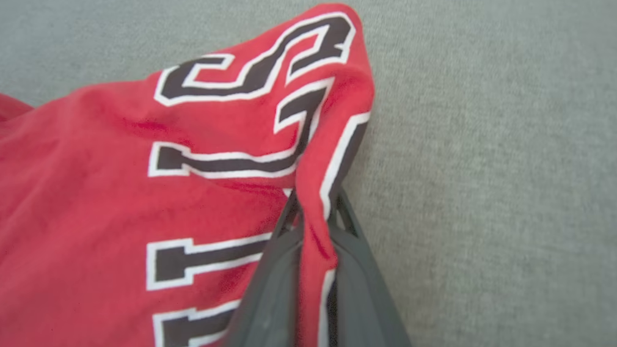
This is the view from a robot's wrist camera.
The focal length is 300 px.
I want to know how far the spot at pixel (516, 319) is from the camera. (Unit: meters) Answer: 0.090 m.
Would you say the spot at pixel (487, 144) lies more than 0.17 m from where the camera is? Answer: No.
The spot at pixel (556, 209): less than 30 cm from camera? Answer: Yes.
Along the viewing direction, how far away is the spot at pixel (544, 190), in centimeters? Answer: 10.8 cm.
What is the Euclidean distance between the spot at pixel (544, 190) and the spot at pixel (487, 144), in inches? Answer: 1.1 in.
